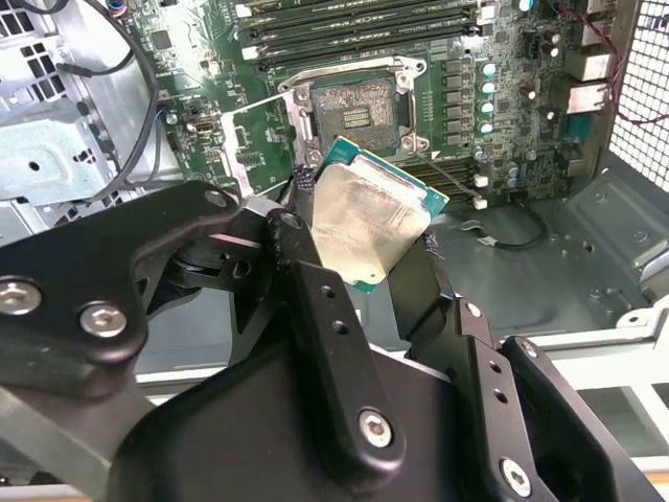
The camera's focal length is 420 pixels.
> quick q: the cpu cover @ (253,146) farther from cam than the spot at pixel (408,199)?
yes
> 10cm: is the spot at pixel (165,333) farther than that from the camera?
yes
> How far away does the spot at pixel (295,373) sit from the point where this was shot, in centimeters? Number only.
7.3
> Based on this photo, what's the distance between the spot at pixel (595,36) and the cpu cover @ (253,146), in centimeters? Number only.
23.7
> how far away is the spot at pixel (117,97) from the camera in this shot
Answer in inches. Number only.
12.2
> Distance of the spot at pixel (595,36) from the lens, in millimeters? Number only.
252
